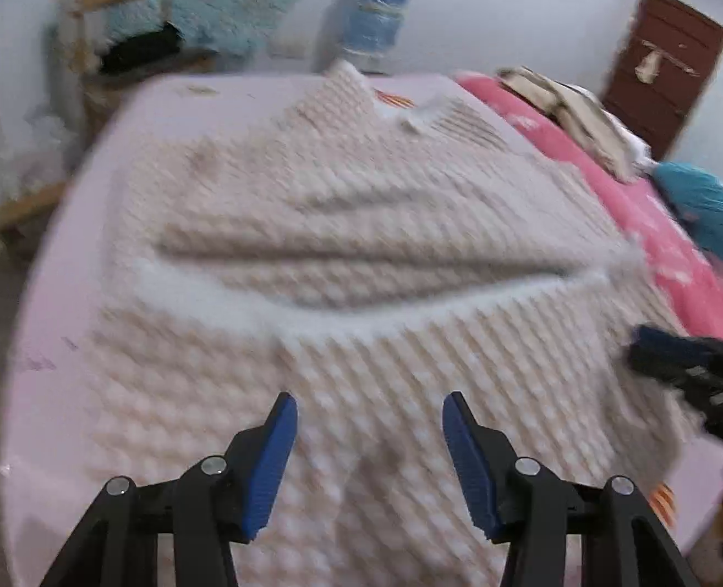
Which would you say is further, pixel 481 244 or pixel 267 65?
pixel 267 65

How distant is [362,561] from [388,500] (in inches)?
1.07

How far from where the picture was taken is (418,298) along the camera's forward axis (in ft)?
0.571

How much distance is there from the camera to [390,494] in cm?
11.5

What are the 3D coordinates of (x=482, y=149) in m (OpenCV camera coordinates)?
(0.126, -0.154, 0.319)

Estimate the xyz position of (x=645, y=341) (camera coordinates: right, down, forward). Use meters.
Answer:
(0.179, 0.025, 0.158)

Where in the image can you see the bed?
(43, 367)

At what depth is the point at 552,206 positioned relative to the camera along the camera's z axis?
0.260m

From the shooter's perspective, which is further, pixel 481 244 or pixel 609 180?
pixel 609 180

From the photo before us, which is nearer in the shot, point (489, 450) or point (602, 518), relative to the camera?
point (602, 518)

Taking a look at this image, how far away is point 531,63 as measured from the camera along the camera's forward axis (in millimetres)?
1627

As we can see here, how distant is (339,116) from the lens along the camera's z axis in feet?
0.971

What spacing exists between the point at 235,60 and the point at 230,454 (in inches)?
68.58

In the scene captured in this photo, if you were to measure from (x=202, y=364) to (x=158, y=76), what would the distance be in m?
1.057

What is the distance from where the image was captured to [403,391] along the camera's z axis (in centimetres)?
14.0

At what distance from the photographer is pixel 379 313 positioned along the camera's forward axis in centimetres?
16.2

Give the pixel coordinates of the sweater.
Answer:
[365, 257]

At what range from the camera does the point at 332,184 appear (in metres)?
0.197

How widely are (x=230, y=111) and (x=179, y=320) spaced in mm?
304
